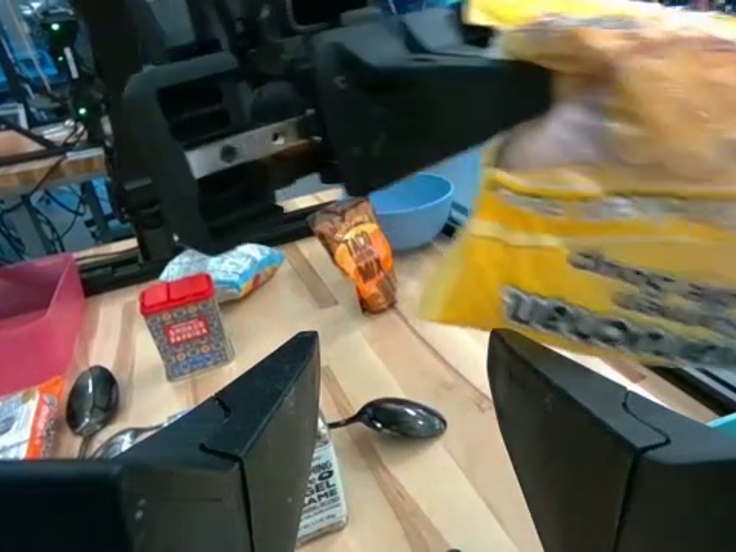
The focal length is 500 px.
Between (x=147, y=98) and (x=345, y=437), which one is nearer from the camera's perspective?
(x=147, y=98)

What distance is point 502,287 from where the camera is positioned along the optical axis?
0.157 meters

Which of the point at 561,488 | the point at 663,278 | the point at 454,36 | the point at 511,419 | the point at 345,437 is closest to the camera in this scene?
the point at 561,488

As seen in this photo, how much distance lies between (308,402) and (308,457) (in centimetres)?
1.2

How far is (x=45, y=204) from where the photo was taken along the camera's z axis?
157.0cm

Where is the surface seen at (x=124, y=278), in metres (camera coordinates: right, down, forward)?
(-0.323, 0.003, 0.660)

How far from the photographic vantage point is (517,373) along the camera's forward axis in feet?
0.320

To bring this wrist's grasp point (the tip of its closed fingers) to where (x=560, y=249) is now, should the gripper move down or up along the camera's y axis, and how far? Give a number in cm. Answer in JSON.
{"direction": "up", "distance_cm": 2.6}

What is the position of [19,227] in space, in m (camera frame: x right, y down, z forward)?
(-1.113, -0.154, 1.574)

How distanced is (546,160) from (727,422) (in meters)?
0.141

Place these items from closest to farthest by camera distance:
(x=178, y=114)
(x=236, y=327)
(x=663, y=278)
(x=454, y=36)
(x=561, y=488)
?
(x=561, y=488)
(x=663, y=278)
(x=178, y=114)
(x=454, y=36)
(x=236, y=327)

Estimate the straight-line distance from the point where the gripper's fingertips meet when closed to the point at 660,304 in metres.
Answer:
0.081

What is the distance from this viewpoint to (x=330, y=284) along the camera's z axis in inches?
23.58

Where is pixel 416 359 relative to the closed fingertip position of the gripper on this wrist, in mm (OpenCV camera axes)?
(34, 58, 346)

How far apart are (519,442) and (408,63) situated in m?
0.126

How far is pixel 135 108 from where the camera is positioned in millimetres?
152

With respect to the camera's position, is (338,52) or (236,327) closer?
(338,52)

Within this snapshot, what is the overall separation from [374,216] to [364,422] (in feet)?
0.777

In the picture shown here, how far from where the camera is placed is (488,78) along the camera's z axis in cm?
15.0

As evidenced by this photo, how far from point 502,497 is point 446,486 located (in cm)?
3.6

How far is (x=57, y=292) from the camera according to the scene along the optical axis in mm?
533

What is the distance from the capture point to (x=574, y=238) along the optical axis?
14.6 centimetres

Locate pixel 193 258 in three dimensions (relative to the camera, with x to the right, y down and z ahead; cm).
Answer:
(-20.6, -2.1, 58.9)

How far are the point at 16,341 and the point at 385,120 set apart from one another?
0.448 meters

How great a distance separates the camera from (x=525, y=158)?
0.150 metres

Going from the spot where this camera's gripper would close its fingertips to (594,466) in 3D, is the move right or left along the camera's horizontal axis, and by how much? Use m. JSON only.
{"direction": "right", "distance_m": 0.022}

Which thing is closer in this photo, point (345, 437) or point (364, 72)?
point (364, 72)
